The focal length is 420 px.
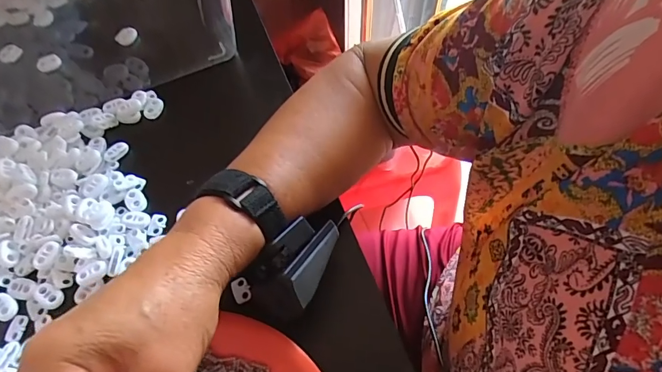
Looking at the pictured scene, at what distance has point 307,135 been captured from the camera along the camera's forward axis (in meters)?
0.291

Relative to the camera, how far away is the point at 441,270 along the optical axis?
472 millimetres

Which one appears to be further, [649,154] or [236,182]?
[236,182]

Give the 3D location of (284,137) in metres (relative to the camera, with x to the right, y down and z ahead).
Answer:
(-0.032, -0.033, 0.286)

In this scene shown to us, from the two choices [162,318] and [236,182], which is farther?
[236,182]

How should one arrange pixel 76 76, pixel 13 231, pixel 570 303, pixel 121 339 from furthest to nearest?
pixel 76 76 → pixel 13 231 → pixel 570 303 → pixel 121 339

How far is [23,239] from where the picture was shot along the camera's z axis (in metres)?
0.324

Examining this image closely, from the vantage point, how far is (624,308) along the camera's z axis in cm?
20.1

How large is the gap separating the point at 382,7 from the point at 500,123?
21.16 inches

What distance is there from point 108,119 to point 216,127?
102mm

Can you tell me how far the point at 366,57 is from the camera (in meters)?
0.323

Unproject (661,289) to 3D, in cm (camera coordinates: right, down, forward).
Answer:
(14.8, 4.6, 18.8)

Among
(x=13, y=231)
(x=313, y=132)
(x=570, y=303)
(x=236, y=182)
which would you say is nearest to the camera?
(x=570, y=303)

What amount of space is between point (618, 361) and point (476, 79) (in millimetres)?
165

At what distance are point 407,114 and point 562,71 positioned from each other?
10.7 centimetres

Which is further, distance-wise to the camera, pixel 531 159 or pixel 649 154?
pixel 531 159

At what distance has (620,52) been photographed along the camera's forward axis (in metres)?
0.185

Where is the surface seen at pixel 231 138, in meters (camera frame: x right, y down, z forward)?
(-0.109, -0.052, 0.458)

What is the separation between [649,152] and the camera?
0.185 metres

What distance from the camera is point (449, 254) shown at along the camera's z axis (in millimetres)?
491

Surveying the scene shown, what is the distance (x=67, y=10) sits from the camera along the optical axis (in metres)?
0.450

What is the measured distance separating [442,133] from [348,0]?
1.662 ft

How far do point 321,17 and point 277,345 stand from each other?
610 mm
